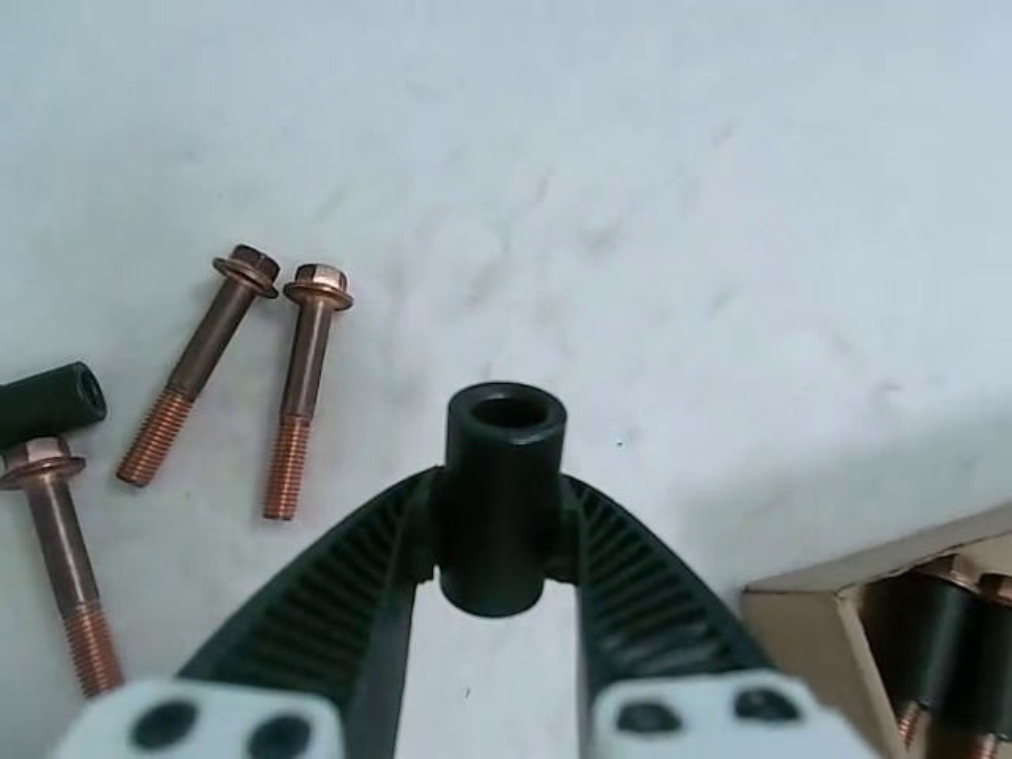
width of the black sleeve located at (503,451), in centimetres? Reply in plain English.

To fit around the black sleeve located at (503,451), the fingers should spread 2.3cm.

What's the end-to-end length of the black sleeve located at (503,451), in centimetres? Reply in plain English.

The estimated length of the black sleeve located at (503,451) is 4.2cm.

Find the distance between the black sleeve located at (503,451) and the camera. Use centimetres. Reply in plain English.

The black sleeve located at (503,451) lies at roughly 11.3cm from the camera.

